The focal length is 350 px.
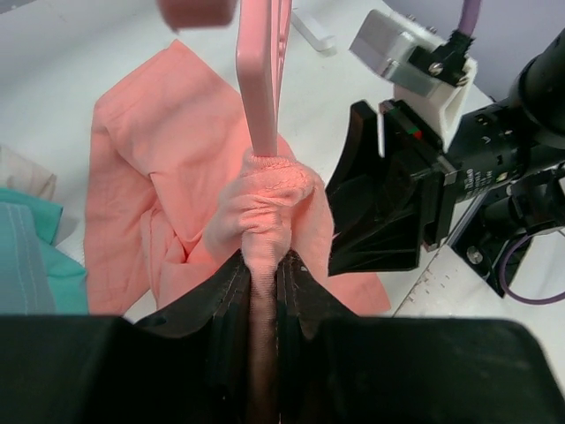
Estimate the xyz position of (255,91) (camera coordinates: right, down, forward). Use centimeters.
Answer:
(-0.6, -3.3, 9.1)

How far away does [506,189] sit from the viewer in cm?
59.6

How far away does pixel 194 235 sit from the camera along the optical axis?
1.336 ft

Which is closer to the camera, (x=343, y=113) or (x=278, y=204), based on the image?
(x=278, y=204)

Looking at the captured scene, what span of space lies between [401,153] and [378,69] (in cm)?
5.1

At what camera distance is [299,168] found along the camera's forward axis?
121mm

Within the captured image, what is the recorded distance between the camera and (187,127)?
501 millimetres

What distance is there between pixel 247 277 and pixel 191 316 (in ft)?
0.114

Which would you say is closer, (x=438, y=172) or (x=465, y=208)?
(x=438, y=172)

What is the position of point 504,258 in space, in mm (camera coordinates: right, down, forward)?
(368, 67, 558)

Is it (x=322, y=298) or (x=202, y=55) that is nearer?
(x=322, y=298)

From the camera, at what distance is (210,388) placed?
63mm

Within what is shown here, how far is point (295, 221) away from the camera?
0.130m

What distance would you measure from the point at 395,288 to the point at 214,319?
0.472 metres

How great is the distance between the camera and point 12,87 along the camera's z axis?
457 millimetres

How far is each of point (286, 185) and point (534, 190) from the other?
481 mm

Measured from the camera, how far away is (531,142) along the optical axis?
0.213m
